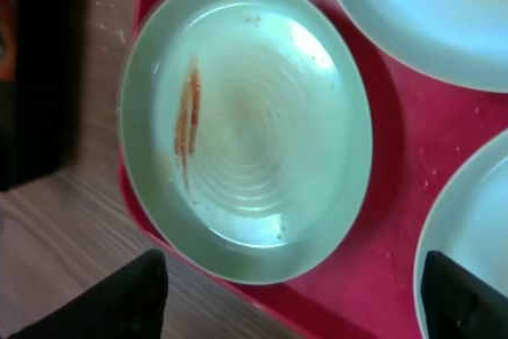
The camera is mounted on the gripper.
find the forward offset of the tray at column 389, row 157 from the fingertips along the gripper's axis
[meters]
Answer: 0.103 metres
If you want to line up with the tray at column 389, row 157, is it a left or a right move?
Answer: Right
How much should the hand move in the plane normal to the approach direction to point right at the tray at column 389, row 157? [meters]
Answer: 0.050 metres right and 0.024 metres down
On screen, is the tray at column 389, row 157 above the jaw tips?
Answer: Yes
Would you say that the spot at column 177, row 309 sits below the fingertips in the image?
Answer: Yes
